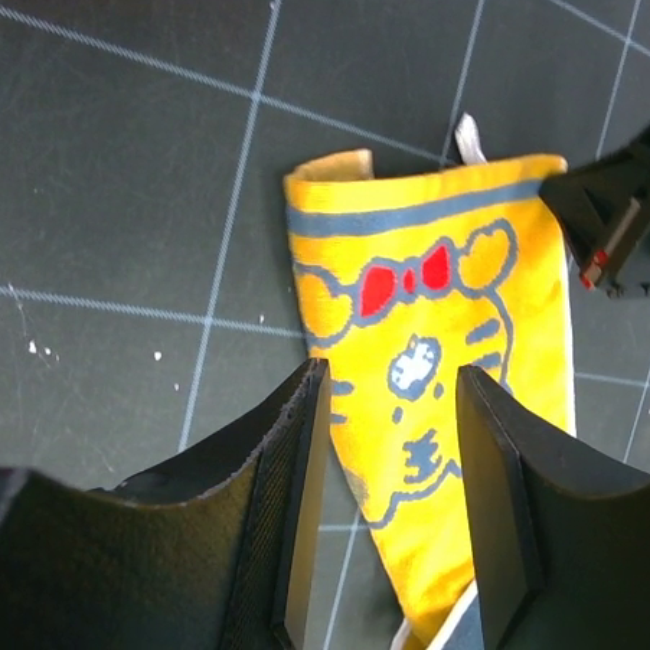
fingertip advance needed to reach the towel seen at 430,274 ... 12.8 centimeters
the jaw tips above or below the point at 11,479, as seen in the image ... above
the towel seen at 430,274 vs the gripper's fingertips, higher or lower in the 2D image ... higher
